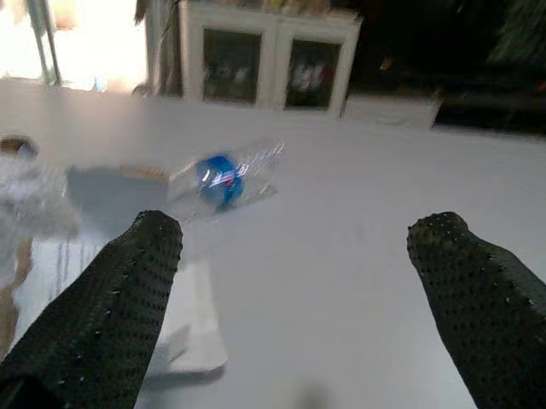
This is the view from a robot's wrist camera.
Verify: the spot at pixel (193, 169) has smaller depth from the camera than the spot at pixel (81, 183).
No.
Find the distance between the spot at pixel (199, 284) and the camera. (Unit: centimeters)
23.5 cm.
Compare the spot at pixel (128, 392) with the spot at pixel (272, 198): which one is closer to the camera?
The spot at pixel (128, 392).
